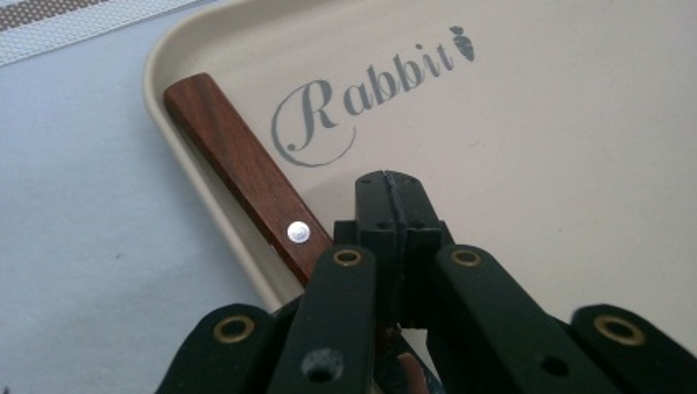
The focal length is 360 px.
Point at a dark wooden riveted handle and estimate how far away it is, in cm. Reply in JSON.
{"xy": [239, 164], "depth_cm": 10.3}
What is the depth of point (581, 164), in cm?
13.9
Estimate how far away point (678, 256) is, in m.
0.129
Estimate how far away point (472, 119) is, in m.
0.138
